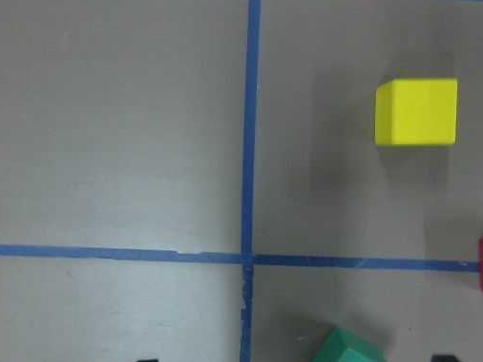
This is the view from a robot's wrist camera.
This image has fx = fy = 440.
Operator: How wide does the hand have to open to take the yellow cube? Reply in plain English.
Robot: 61 mm or so.
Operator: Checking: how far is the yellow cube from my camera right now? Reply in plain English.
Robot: Looks like 333 mm.
